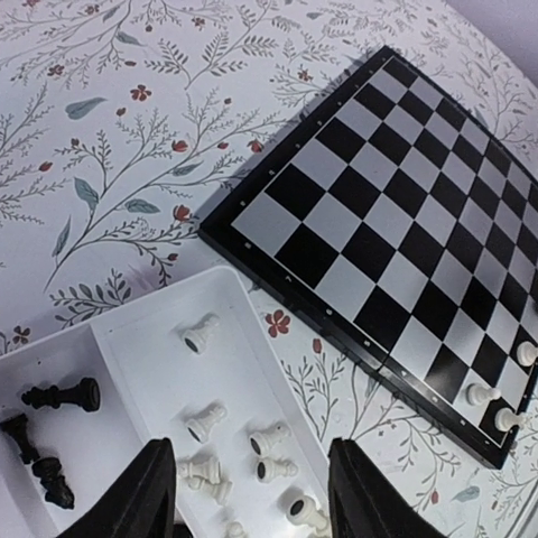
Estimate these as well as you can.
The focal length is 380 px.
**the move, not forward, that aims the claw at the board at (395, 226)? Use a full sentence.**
To point right at the board, I need to shift 10.0 cm to the right and 0.0 cm up.

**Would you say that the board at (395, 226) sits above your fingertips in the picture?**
Yes.

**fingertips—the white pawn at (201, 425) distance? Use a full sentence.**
The separation between the fingertips and the white pawn at (201, 425) measures 11.3 cm.

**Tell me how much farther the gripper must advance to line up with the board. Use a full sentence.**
The forward distance from the fingertips along the gripper's axis to the board is 18.0 cm.

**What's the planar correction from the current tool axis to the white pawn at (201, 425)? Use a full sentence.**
The in-plane displacement from the gripper axis to the white pawn at (201, 425) amounts to 2.8 cm to the left and 7.8 cm down.

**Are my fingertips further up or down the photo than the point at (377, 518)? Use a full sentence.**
In the photo, the fingertips appear further up.

